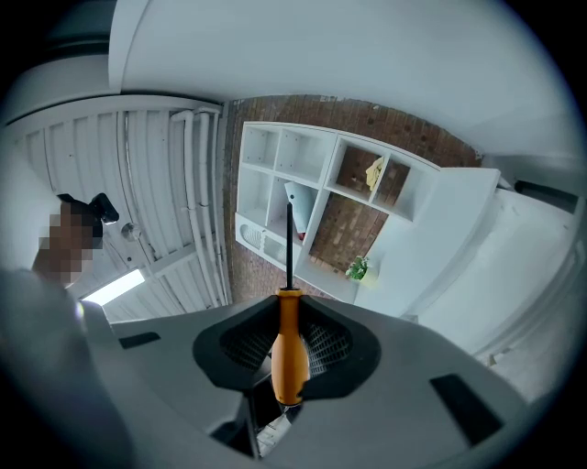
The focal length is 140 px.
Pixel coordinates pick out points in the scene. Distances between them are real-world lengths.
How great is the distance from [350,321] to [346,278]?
3.979 feet

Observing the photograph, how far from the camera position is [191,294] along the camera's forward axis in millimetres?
2208

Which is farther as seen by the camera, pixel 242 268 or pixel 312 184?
pixel 242 268

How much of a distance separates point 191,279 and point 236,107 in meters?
2.71

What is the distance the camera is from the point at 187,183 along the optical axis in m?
1.18

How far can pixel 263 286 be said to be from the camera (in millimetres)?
1924

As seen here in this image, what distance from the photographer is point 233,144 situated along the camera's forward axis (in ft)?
4.25

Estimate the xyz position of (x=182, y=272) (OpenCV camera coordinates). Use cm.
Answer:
(-180.1, 71.9, 189.3)

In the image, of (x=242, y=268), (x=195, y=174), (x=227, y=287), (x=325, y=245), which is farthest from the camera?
(x=227, y=287)

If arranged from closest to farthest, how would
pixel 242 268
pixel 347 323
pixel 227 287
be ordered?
pixel 347 323 → pixel 242 268 → pixel 227 287

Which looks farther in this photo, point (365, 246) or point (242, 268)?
point (242, 268)

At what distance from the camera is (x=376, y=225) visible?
0.91m

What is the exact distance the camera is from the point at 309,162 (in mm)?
922

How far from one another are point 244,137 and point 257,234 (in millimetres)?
740

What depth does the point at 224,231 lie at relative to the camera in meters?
1.94

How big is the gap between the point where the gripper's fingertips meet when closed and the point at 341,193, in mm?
677

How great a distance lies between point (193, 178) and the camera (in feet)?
3.90

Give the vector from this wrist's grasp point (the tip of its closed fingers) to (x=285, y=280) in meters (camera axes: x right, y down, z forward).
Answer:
(-0.056, 0.579, 1.523)

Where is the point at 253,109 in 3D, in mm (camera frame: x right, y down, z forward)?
(-348, -1122, 1031)

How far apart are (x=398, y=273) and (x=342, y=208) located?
608 mm

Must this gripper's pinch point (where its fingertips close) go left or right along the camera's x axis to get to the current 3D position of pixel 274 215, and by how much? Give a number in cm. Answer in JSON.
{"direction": "left", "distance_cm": 11.8}

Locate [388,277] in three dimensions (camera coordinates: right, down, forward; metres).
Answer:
(0.496, 0.244, 0.598)

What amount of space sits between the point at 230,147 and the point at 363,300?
6.072ft

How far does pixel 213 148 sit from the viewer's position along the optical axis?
125.0 centimetres

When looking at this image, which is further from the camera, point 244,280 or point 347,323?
point 244,280

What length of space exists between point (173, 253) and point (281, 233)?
1766mm

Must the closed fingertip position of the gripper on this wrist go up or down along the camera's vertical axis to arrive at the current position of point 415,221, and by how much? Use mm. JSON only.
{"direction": "up", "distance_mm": 91}
